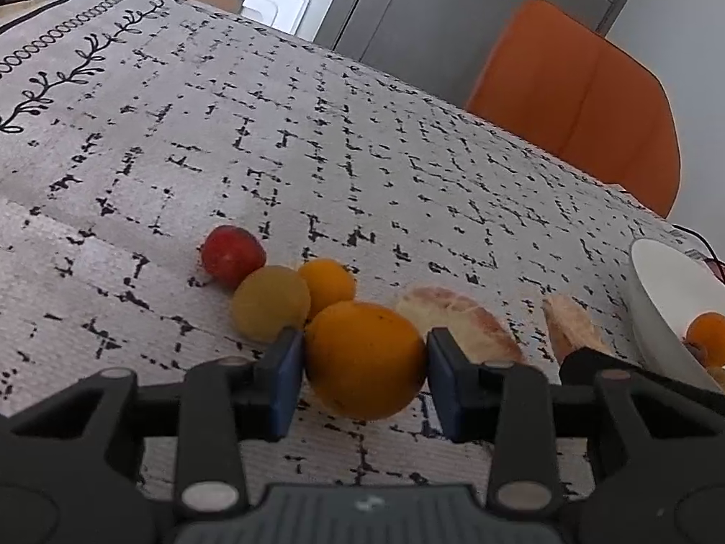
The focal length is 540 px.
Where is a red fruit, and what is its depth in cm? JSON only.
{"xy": [230, 253], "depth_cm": 18.8}
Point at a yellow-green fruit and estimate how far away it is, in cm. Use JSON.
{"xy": [271, 302], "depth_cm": 17.6}
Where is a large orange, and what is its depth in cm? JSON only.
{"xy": [363, 350], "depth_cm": 13.4}
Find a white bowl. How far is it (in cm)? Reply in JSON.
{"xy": [670, 289], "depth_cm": 37.0}
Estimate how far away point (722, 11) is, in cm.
117.3
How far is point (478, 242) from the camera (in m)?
0.31
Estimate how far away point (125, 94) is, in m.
0.27
